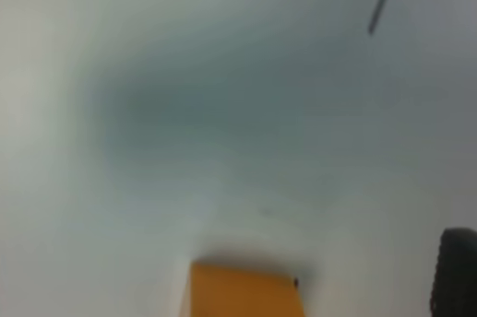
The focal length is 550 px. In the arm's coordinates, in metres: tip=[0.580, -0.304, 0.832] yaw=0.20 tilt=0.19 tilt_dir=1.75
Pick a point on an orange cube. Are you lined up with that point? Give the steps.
Orange cube: at (245, 311)
Where the gripper would land: (195, 171)
Offset right in the image: about 0.016 m
Offset up in the image: about -0.045 m
Image right, in the arm's axes = (cos(yaw), sin(yaw)) = (cos(0.20), sin(0.20)) = (0.980, 0.199)
Image up, in the arm's axes = (-sin(yaw), cos(yaw)) = (-0.199, 0.980)
Move = offset right * image right + offset up * image up = 0.016 * (0.980, 0.199) + (-0.045) * (-0.199, 0.980) = (0.025, -0.041) m
Goal = tip + move = (0.580, -0.304) + (0.025, -0.041) = (0.605, -0.345) m
Length of the move = sqrt(0.025^2 + (-0.041)^2) = 0.048 m
Lined up (within 0.02 m)? 0.048 >= 0.02, so no
